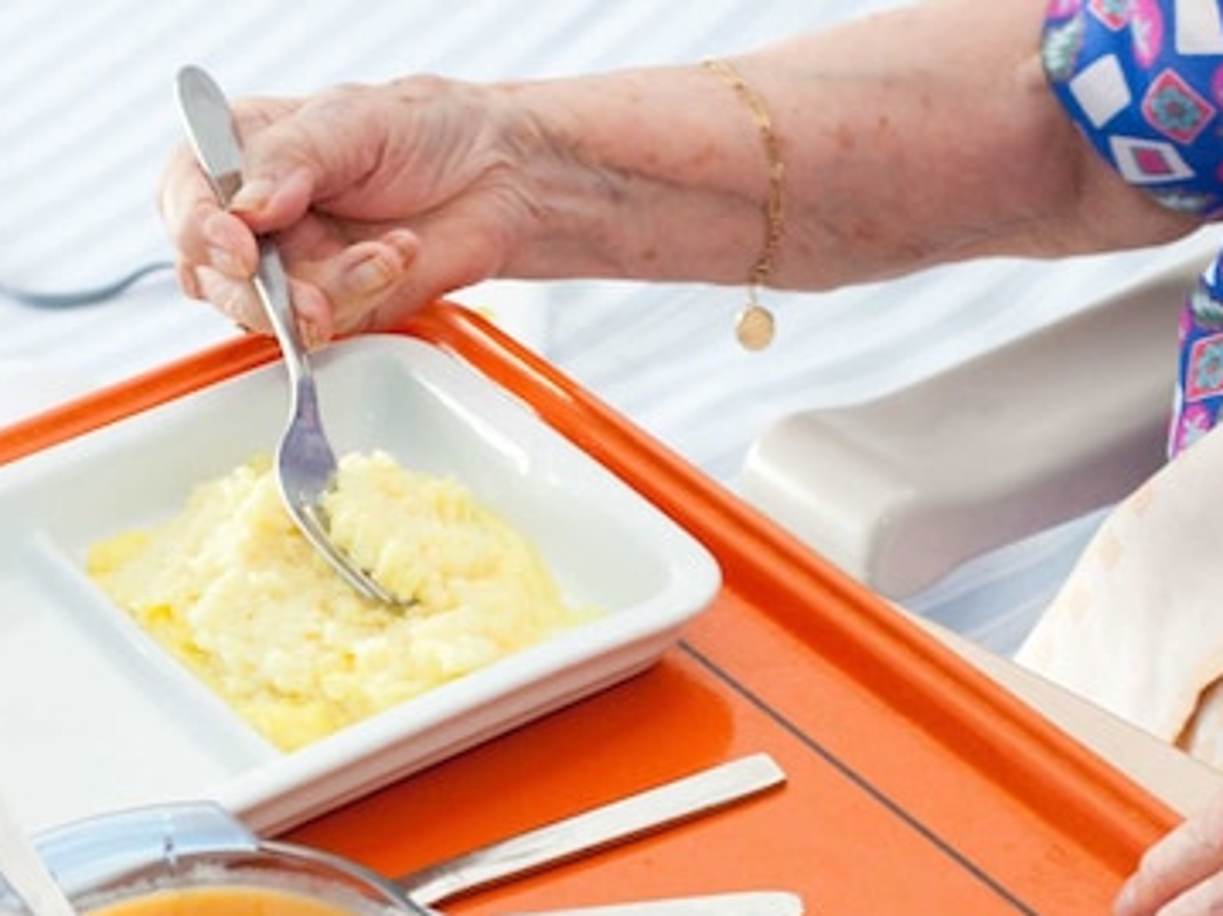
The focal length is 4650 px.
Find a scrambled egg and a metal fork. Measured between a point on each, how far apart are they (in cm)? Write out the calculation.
Scrambled egg: pixel (315, 614), depth ≈ 114.9 cm
Metal fork: pixel (274, 294), depth ≈ 121.3 cm
Difference across the image ≈ 9.0 cm
Depth difference = 121.3 - 114.9 = 6.4 cm
Total distance = √(difference across the image² + depth difference²) = √(9.0² + 6.4²) = 11.0 cm
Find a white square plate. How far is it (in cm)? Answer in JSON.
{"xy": [124, 682], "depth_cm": 114.9}
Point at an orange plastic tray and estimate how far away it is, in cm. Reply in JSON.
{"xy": [856, 839], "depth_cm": 109.7}
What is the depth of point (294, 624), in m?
1.146
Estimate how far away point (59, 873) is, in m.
1.036
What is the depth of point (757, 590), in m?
1.177
